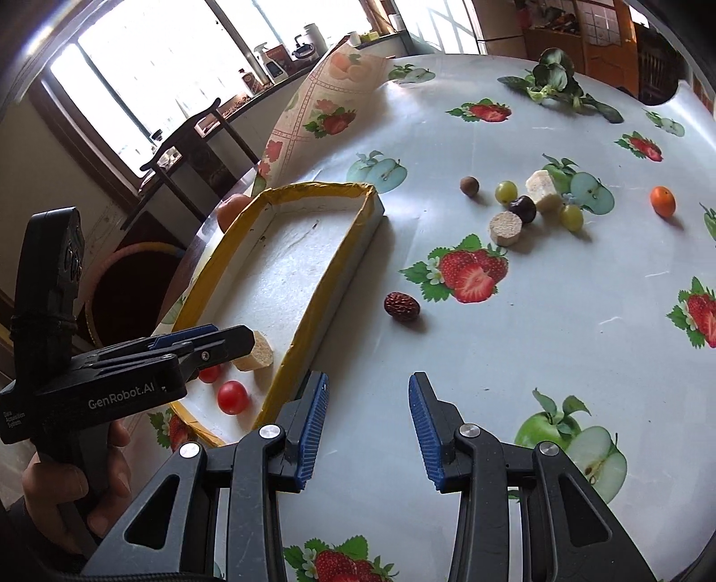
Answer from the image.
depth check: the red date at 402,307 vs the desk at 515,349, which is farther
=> red date
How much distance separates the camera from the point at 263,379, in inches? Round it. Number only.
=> 9
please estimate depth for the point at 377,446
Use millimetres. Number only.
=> 177
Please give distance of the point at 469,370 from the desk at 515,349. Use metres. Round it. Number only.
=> 0.04
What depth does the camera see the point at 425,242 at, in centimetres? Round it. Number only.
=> 26
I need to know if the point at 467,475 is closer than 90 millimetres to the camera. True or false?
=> true
